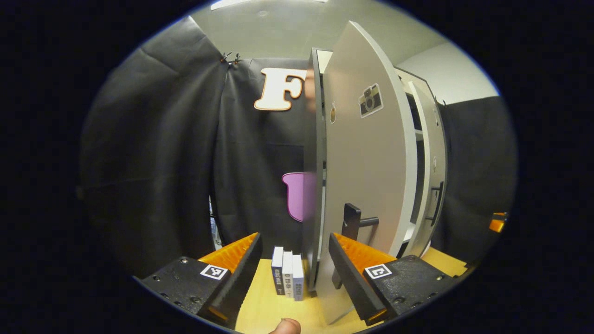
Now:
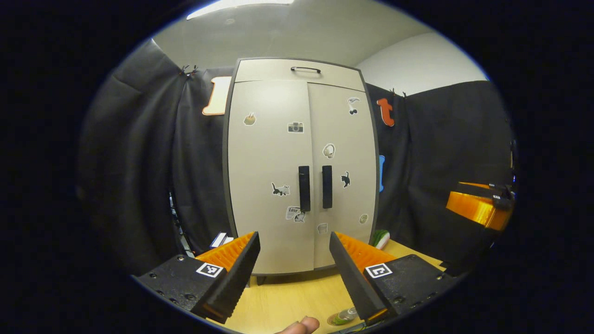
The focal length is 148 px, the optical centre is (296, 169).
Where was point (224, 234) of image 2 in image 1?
[281, 248]
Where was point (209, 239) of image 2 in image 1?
hidden
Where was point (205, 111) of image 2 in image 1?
[257, 105]
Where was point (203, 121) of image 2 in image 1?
[254, 116]
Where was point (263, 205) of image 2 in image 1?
hidden
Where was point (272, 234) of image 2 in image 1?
hidden
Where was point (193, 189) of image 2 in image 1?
[239, 195]
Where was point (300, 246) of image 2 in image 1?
hidden
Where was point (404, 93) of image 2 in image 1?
[444, 102]
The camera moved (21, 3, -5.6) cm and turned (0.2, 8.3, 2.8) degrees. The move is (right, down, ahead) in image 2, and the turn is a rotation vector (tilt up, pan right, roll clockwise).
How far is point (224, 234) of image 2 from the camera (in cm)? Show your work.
Match in image 1: (281, 248)
Lens distortion: too large to triangulate
Depth by eye: about 55.8 cm
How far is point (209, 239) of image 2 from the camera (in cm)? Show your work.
Match in image 1: hidden, so can't triangulate
Depth by eye: about 69.4 cm
